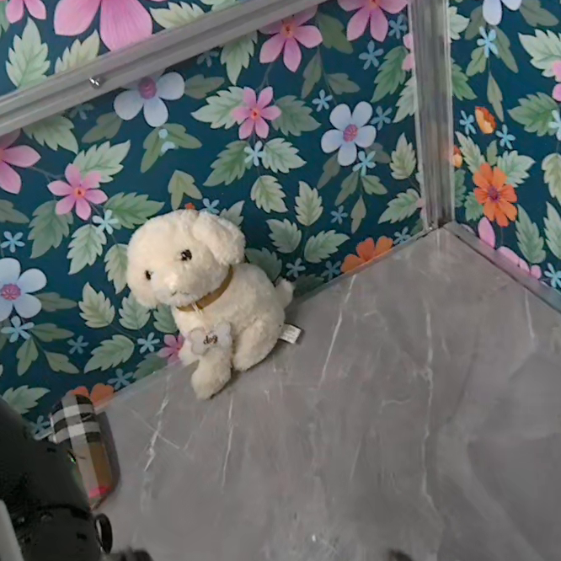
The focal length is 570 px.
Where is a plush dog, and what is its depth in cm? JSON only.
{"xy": [190, 271], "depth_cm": 68.0}
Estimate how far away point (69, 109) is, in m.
0.62
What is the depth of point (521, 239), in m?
0.77
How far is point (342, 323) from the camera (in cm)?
79.5
